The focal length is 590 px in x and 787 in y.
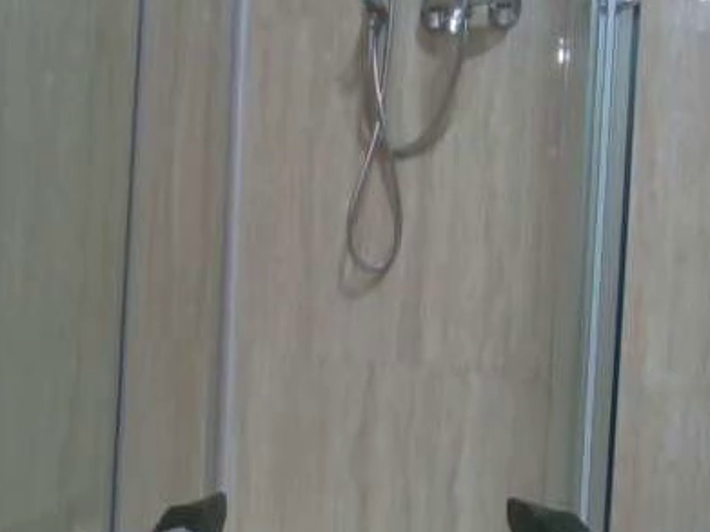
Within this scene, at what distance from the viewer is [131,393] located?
0.954 m

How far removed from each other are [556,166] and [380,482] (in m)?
0.598

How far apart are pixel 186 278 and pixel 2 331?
20.97 inches

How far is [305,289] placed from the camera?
1301 mm

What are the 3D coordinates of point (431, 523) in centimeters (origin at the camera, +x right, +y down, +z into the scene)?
(15.6, 39.5, 119.5)

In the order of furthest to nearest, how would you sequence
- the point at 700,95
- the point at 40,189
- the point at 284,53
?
the point at 284,53
the point at 700,95
the point at 40,189

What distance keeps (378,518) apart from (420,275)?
1.288 feet

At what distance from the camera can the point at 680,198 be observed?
114.5 centimetres

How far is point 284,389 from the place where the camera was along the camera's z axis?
4.255 feet

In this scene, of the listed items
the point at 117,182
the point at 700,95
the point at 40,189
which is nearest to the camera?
the point at 40,189

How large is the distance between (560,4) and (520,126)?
197 millimetres

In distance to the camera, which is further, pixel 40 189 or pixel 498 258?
pixel 498 258

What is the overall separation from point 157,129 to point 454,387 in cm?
69.6

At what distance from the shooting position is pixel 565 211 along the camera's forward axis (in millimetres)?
1087

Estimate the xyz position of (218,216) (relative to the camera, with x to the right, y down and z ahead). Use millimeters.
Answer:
(-312, -84, 1355)

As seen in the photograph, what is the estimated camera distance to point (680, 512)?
1092mm

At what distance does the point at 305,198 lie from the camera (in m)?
1.317

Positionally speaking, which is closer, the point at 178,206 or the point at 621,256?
the point at 621,256

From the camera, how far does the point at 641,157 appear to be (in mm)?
1134

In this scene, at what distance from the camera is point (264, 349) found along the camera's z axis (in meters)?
1.316

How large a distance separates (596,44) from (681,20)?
48.1 centimetres

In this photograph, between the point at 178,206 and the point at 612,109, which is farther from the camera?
the point at 178,206

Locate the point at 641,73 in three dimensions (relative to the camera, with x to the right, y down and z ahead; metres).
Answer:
(0.542, -0.272, 1.152)
